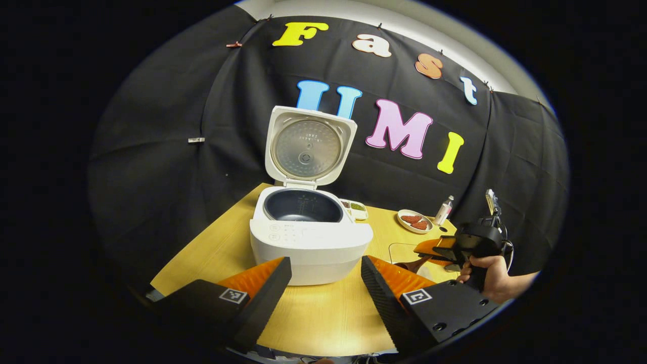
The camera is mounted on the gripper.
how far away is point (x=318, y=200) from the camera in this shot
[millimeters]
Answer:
490 mm
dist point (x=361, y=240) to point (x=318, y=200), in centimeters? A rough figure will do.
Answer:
25 cm
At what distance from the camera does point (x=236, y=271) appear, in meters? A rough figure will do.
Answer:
0.29 m
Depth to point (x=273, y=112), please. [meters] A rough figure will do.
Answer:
0.36 m
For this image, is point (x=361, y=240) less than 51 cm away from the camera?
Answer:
yes
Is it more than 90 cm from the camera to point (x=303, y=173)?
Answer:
no
